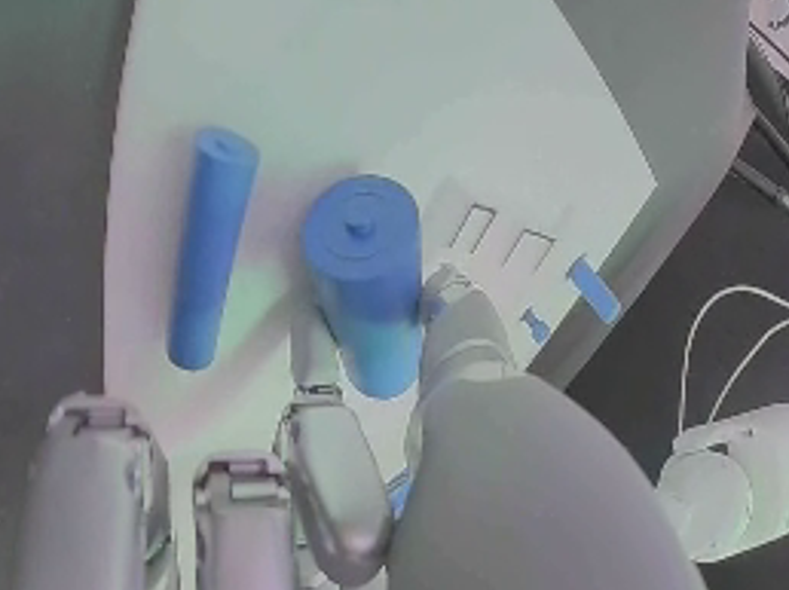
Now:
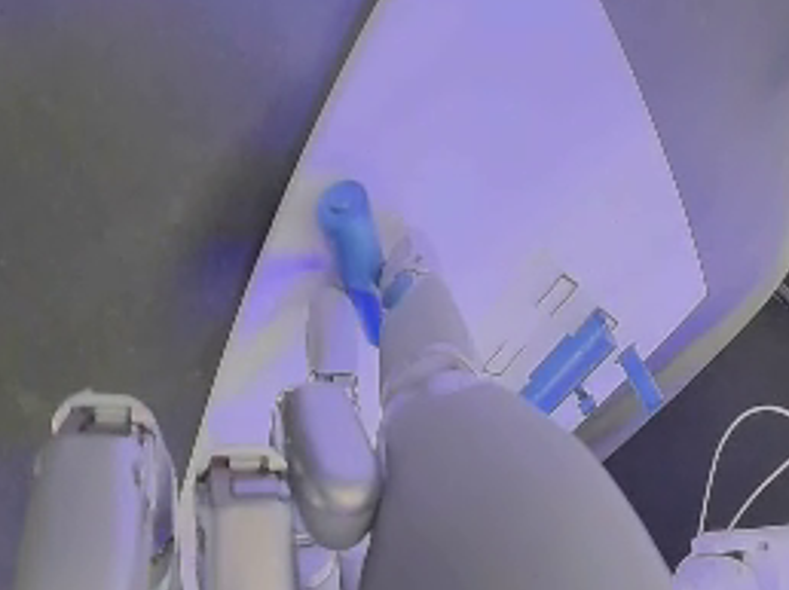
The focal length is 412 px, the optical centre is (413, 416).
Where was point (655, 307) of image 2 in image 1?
[600, 213]
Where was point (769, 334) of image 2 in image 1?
[727, 212]
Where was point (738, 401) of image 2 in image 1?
[703, 288]
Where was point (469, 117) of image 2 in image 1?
[308, 54]
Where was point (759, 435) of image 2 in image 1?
[730, 318]
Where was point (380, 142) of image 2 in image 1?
[199, 120]
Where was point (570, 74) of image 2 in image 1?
out of view
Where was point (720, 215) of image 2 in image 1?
[657, 101]
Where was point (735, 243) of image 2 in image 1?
[679, 128]
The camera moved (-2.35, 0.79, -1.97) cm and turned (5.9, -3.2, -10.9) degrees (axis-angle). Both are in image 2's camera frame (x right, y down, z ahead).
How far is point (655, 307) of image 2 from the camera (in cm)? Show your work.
Same point in image 1: (600, 213)
Lens distortion: too large to triangulate
Depth ≈ 28.5 cm
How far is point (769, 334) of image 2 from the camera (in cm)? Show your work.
Same point in image 1: (727, 212)
Lens distortion: too large to triangulate
Depth ≈ 61.3 cm
